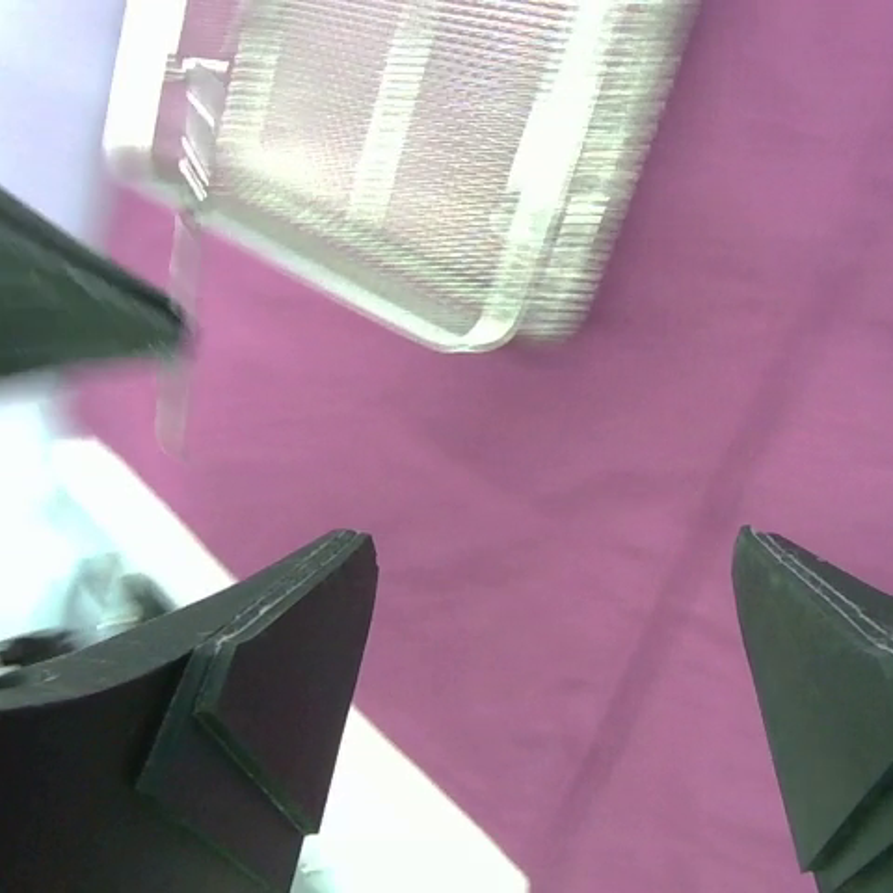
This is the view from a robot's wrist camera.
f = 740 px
(1) Along the tool's pointing axis, how far past the tip is the tray at pixel <410, 149>? Use m. Digits only.
Solution: 0.325
(2) From the wrist camera, does the tray at pixel <410, 149> show up left or right of the gripper?
Solution: left
